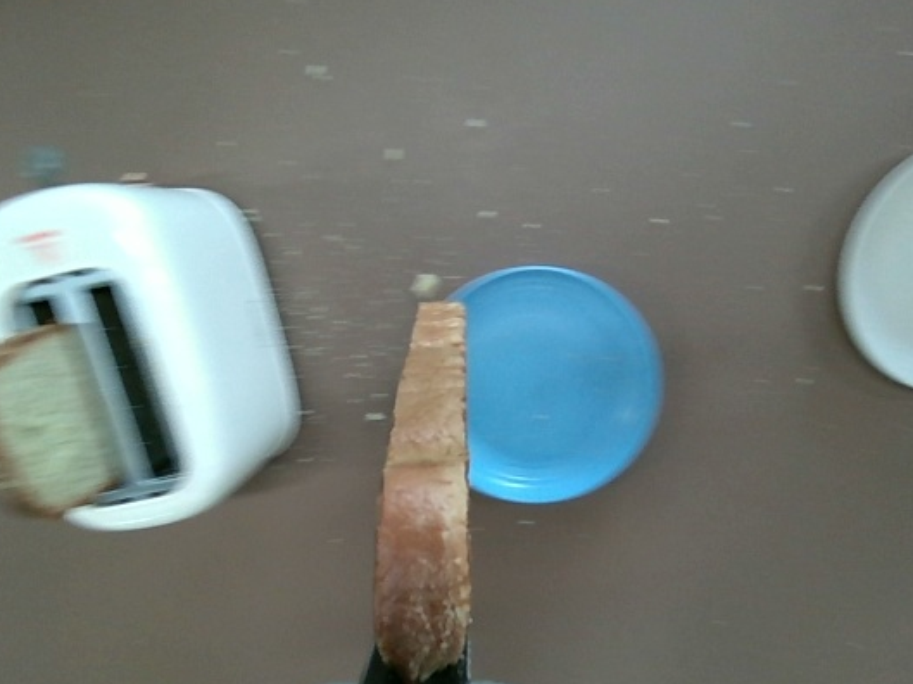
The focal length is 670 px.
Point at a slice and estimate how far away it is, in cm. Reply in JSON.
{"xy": [425, 498], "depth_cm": 13.9}
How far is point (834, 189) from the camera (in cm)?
51.2
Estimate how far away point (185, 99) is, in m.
0.526
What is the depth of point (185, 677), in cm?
66.1
